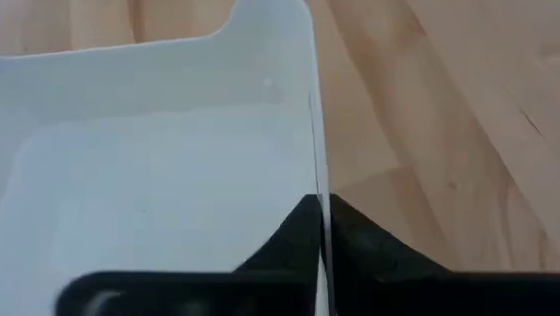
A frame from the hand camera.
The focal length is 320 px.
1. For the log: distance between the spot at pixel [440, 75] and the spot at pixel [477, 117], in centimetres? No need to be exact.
Straight line: 3 centimetres.
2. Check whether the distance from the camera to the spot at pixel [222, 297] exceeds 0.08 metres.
no
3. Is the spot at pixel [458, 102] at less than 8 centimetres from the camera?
no
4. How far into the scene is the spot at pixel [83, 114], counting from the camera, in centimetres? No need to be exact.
About 20 centimetres from the camera.
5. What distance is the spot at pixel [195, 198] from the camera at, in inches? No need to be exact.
Maybe 7 inches.
